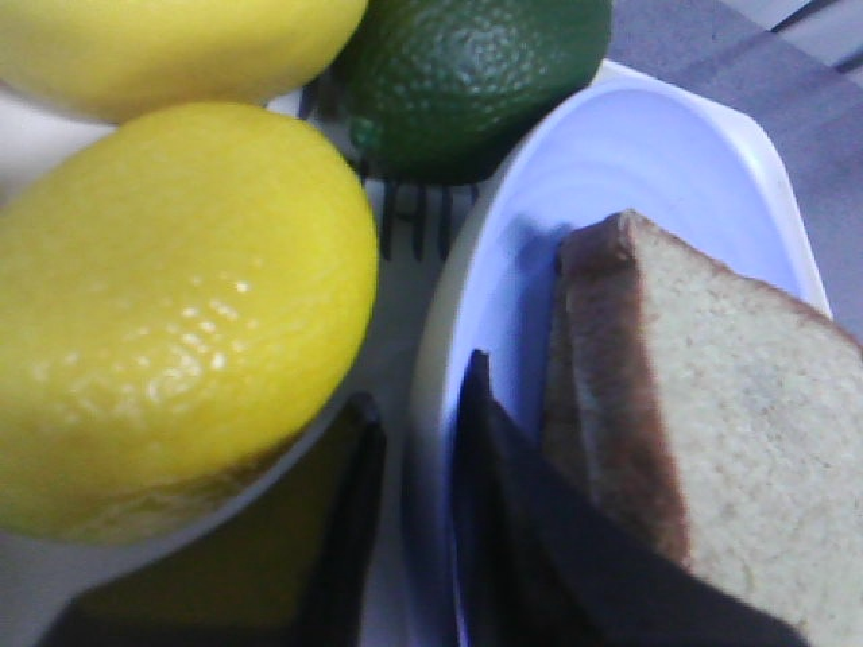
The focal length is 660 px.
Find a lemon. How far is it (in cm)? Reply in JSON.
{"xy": [190, 263], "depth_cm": 9.1}
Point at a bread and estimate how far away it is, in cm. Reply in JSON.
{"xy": [718, 391], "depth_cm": 15.7}
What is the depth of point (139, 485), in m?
0.089
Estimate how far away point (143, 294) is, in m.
0.088
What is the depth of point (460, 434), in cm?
10.7
